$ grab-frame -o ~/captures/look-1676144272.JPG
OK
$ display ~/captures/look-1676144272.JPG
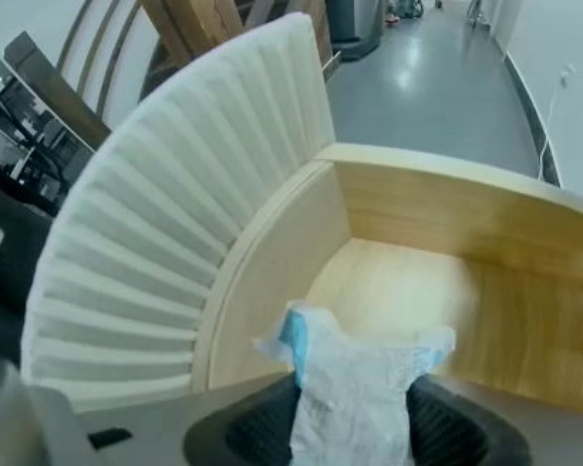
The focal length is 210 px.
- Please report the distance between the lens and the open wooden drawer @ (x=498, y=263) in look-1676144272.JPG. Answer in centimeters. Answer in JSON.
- {"answer_cm": 13.5}
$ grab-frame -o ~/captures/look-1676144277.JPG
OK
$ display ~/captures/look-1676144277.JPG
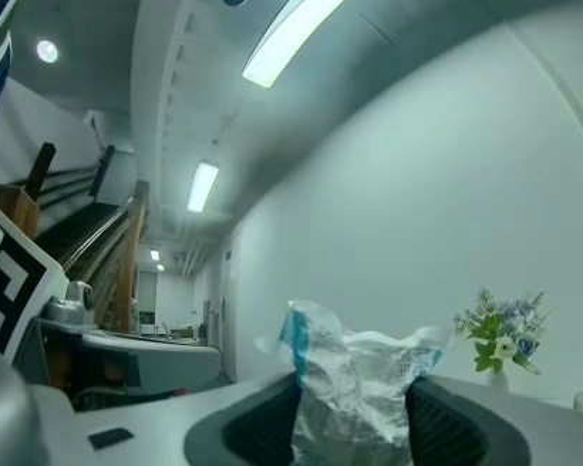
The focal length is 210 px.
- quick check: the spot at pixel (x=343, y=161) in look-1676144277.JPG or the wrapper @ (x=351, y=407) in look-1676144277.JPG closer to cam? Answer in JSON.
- {"answer": "wrapper @ (x=351, y=407) in look-1676144277.JPG"}
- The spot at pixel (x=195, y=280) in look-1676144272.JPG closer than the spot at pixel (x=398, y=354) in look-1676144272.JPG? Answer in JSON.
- {"answer": false}
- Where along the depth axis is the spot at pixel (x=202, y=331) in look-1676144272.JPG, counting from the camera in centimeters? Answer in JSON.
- {"answer_cm": 10.3}
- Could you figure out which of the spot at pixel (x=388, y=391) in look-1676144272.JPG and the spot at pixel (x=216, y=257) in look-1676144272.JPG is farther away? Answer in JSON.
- {"answer": "spot at pixel (x=216, y=257) in look-1676144272.JPG"}
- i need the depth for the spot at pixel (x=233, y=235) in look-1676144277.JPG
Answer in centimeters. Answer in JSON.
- {"answer_cm": 323.3}
